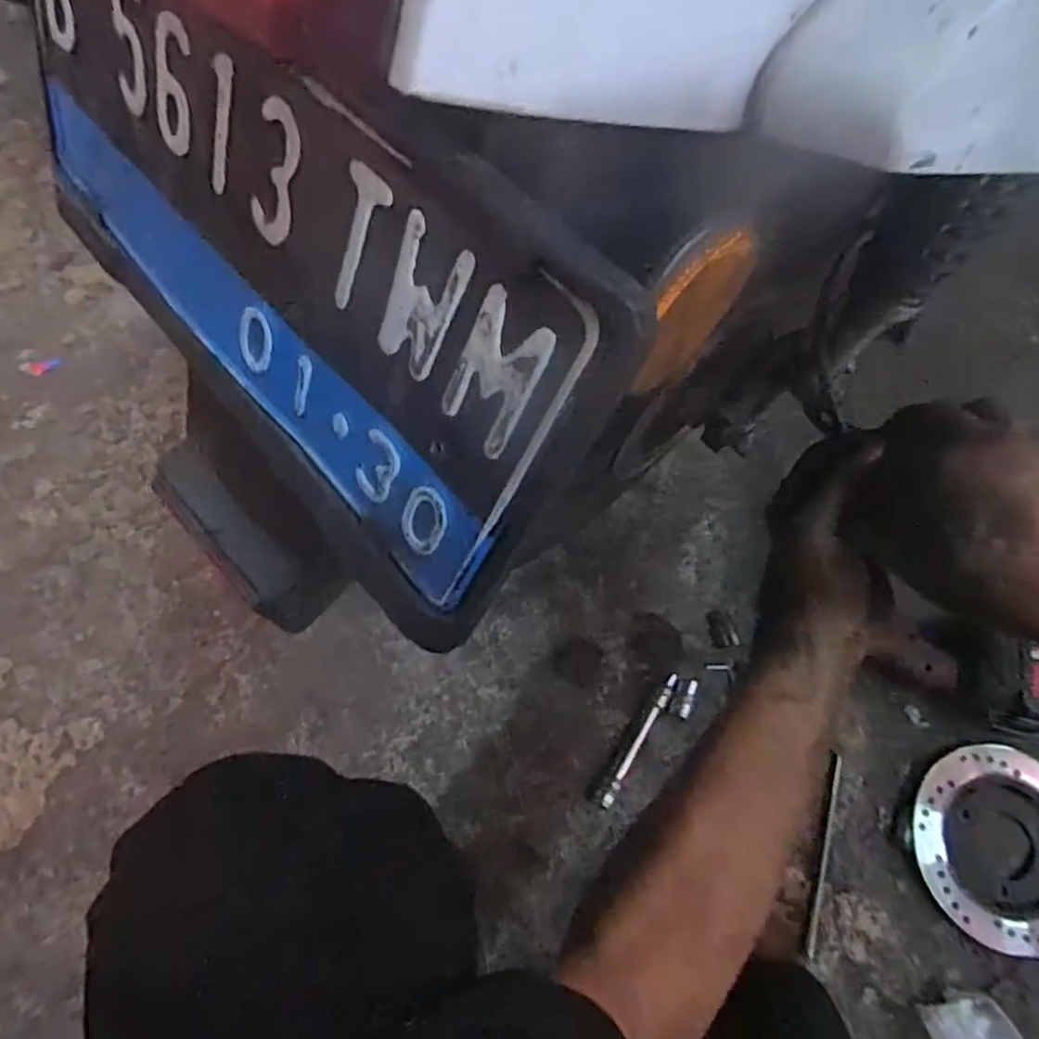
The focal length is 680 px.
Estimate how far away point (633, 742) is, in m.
0.65
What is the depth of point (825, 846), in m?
0.61
